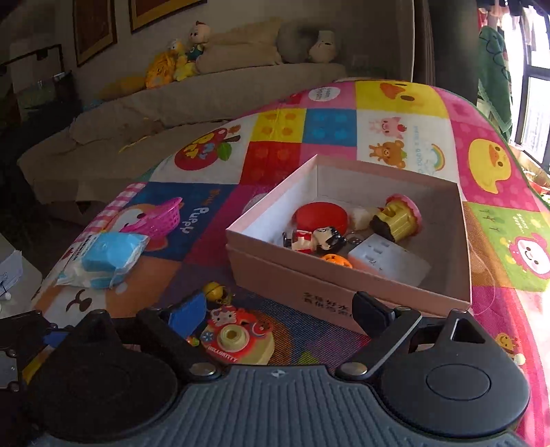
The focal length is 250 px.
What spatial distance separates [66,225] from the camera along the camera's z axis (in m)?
1.337

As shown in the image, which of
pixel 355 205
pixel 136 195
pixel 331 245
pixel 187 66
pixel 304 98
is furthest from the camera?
pixel 187 66

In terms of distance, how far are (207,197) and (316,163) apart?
182mm

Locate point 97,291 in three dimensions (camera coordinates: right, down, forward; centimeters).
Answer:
(-21.6, 7.0, 24.6)

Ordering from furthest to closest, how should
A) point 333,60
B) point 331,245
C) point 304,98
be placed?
point 333,60
point 304,98
point 331,245

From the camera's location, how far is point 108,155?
1.098m

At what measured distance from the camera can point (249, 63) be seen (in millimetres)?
1042

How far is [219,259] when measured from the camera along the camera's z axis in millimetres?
282

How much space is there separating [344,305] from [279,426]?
150 mm

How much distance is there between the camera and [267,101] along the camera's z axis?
1085 mm

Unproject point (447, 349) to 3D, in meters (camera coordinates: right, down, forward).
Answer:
(0.049, 0.034, 0.057)

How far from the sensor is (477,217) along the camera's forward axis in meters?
0.308

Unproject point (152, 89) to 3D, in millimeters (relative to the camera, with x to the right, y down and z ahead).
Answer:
(-782, -891, 1274)

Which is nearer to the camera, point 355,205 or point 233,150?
point 355,205

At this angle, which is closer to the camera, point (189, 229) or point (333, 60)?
point (189, 229)

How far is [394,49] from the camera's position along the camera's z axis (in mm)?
921

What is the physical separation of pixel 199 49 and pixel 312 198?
138.2 centimetres

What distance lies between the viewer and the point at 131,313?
22.3cm

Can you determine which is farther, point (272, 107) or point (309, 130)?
point (272, 107)

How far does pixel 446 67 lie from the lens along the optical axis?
0.633 m

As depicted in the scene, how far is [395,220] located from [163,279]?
25.9 centimetres

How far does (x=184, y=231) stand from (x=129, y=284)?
4.20 inches

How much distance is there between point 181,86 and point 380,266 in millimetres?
1423
